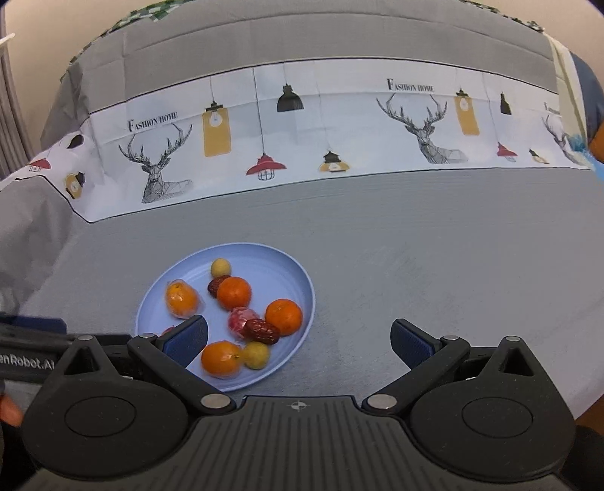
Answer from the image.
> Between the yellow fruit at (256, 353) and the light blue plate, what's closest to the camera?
yellow fruit
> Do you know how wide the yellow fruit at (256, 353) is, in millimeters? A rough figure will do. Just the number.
24
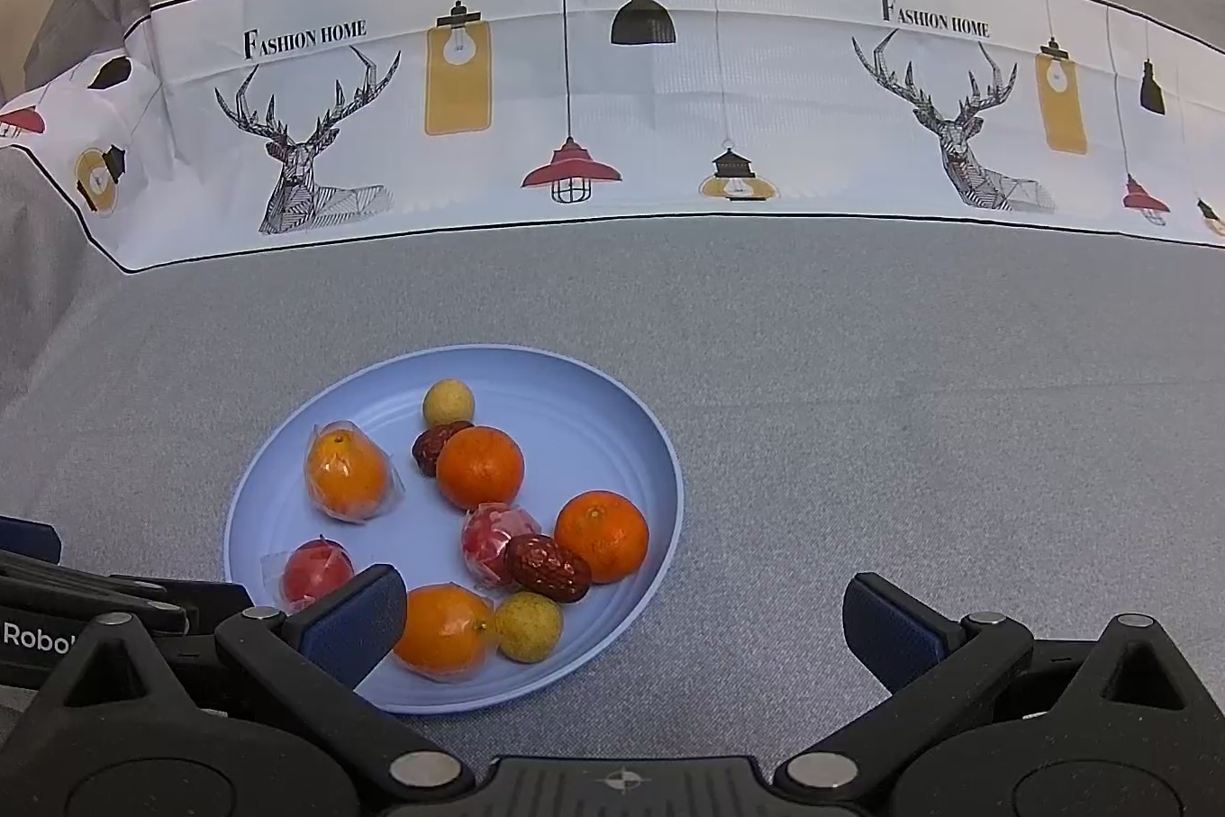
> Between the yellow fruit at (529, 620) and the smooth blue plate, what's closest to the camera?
yellow fruit
